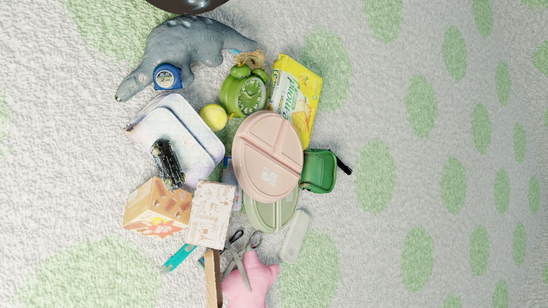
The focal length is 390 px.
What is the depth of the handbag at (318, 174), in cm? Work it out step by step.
Endpoints: (318, 149), (318, 193)
Actual size ≈ 12.8 cm
Size in pixels = 193 - 149 = 44 px
Distance = focal length · actual size / size in pixels = 390 · 12.8 / 44 = 113.5 cm
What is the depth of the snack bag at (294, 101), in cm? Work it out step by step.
Endpoints: (280, 53), (305, 149)
Actual size ≈ 27.1 cm
Size in pixels = √((305 - 280)² + (149 - 53)²) = 99 px
Distance = focal length · actual size / size in pixels = 390 · 27.1 / 99 = 106.8 cm
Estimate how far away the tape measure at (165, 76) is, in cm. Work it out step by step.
Endpoints: (152, 76), (180, 76)
Actual size ≈ 5.5 cm
Size in pixels = 180 - 152 = 28 px
Distance = focal length · actual size / size in pixels = 390 · 5.5 / 28 = 76.6 cm
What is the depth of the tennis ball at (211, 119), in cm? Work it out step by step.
Endpoints: (205, 105), (223, 128)
Actual size ≈ 6.7 cm
Size in pixels = √((223 - 205)² + (128 - 105)²) = 29 px
Distance = focal length · actual size / size in pixels = 390 · 6.7 / 29 = 90.1 cm
